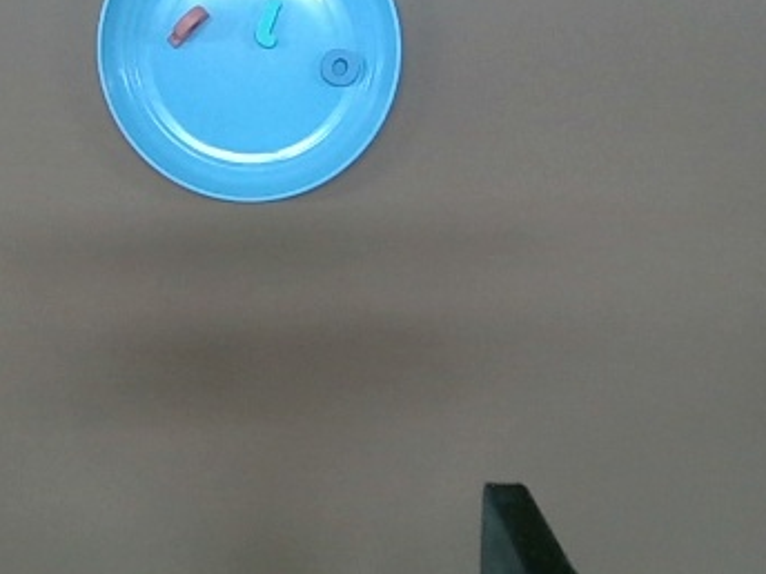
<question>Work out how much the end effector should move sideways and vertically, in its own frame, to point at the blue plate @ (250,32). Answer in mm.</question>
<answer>14 millimeters left, 122 millimeters up</answer>
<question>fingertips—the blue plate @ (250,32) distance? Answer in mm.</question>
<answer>444 millimeters</answer>
